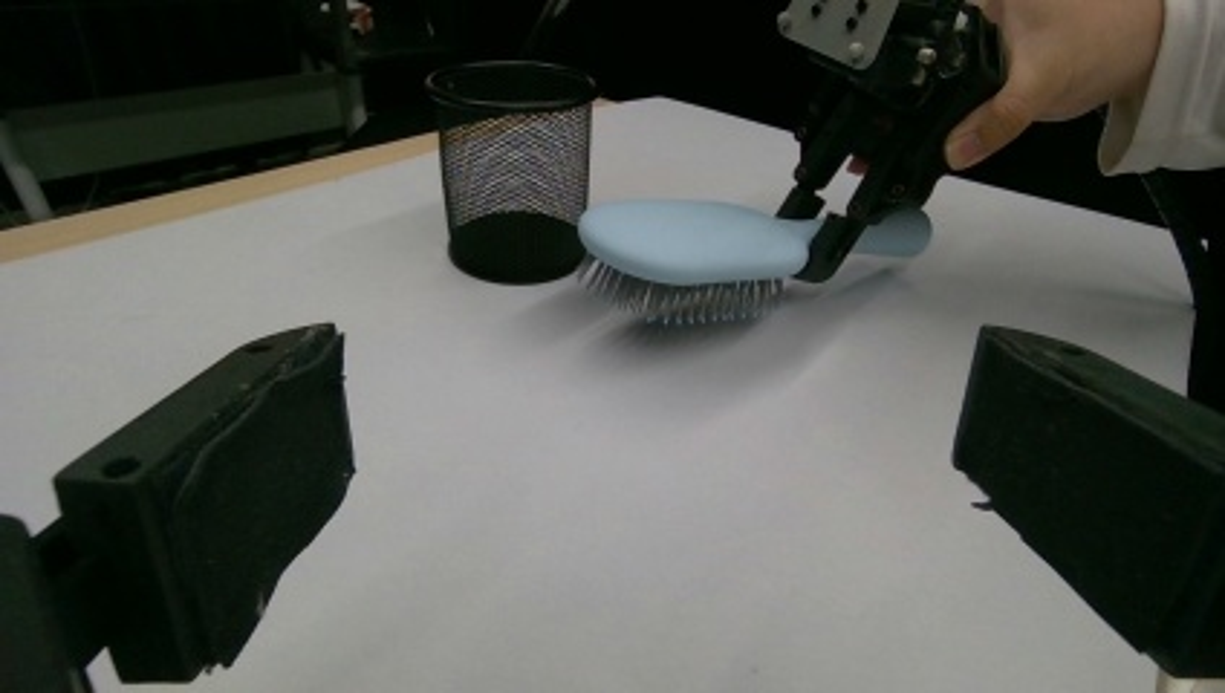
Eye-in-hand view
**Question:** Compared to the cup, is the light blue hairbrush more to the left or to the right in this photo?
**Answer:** Right.

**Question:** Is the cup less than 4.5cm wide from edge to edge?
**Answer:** No.

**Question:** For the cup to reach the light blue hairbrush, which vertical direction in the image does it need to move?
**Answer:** Down.

